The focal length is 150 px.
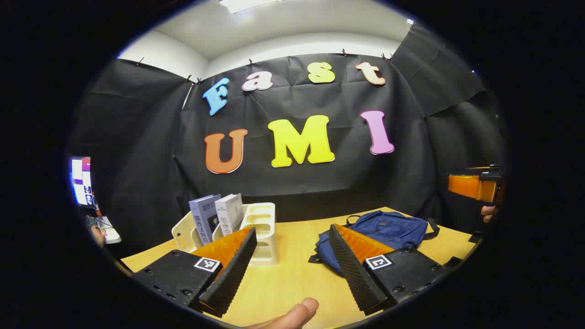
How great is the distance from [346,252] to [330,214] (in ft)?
2.32

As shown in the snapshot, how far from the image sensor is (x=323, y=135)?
75.4 centimetres

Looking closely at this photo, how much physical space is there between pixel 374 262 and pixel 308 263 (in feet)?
1.23

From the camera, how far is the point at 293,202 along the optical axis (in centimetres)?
73.9

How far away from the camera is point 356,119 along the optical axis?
2.368 ft

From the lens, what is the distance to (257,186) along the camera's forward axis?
2.508 feet

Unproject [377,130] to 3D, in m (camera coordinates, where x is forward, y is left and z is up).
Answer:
(0.680, -0.476, 0.231)

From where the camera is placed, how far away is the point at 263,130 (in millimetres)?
796

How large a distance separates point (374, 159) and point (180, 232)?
0.95m

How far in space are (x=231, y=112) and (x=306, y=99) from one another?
19.32 inches

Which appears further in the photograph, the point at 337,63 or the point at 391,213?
the point at 337,63

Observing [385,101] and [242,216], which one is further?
[385,101]

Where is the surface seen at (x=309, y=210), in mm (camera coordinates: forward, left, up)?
(739, -95, -269)

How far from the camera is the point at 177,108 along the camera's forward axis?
2.540 ft

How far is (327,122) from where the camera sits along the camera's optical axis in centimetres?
75.4

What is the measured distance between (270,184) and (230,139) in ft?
1.31

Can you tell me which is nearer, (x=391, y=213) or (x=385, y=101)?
(x=391, y=213)

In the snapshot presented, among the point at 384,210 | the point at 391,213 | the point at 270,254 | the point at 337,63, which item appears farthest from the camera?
the point at 337,63

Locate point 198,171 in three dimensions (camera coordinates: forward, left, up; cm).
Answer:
(78.8, 60.0, -3.6)

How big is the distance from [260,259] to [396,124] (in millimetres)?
965

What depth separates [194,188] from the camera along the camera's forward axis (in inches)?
30.91

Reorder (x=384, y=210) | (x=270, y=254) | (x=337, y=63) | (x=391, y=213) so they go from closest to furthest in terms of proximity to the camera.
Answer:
1. (x=270, y=254)
2. (x=391, y=213)
3. (x=384, y=210)
4. (x=337, y=63)

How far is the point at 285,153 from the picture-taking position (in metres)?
0.77
